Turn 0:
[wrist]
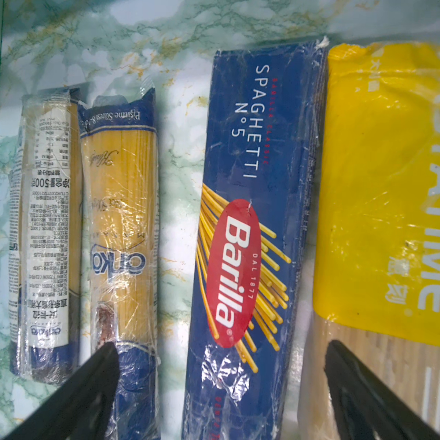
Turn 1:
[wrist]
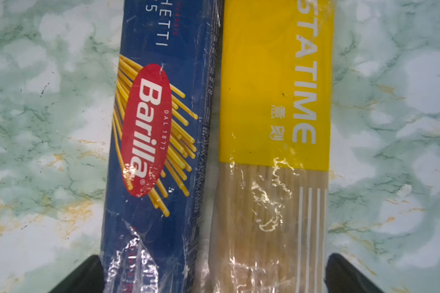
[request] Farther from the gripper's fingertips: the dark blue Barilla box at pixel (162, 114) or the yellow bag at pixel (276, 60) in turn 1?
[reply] the yellow bag
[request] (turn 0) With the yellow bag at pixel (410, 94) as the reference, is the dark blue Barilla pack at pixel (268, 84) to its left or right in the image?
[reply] left
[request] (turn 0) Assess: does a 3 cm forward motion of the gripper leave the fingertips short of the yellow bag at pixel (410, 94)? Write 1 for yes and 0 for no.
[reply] 1
